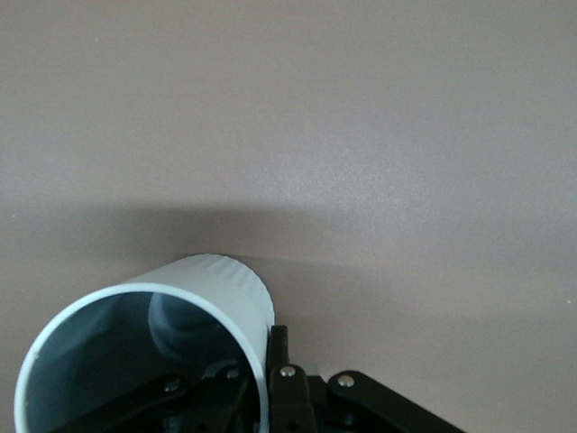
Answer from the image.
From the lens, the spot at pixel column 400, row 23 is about 19.4 cm away.
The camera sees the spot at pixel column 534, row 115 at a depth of 19.8 cm.
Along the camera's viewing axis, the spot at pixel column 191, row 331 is 19.6 cm out.
